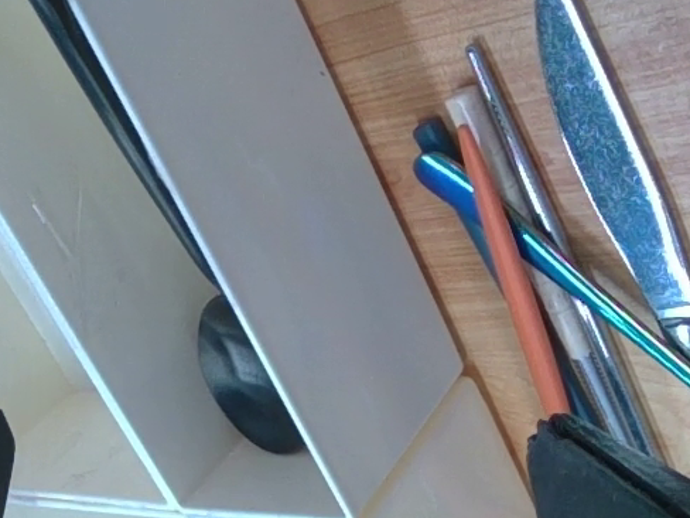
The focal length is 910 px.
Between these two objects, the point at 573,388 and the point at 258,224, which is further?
the point at 573,388

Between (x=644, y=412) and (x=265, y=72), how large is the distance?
0.14 meters

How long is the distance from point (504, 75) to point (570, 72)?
0.69 inches

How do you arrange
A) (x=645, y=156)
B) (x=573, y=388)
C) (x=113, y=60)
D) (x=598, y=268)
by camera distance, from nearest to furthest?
(x=113, y=60) < (x=645, y=156) < (x=598, y=268) < (x=573, y=388)

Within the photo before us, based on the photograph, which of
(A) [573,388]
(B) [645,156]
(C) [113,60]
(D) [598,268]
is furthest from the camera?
(A) [573,388]

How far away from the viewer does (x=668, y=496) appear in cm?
10.3

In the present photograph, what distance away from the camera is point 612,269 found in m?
0.24

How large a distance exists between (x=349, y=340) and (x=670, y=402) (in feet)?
0.29

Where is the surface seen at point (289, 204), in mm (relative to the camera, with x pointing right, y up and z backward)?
(-15, 14, -235)

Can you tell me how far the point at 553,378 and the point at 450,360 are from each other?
3.7 cm

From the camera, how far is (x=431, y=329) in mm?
276

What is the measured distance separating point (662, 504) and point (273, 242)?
0.14 meters

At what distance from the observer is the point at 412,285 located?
10.69 inches

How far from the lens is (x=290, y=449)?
0.27 m

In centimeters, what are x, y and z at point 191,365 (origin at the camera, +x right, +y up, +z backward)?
(-4.9, -3.4, -28.8)

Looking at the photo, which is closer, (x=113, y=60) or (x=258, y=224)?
(x=113, y=60)

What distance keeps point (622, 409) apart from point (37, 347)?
272 mm

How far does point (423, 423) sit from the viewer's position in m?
0.27

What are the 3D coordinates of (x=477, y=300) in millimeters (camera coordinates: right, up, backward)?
(38, -13, -271)

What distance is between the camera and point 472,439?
282mm

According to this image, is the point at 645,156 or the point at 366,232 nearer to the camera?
the point at 645,156

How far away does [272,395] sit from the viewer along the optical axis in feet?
0.87

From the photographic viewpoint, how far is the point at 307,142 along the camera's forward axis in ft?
0.80
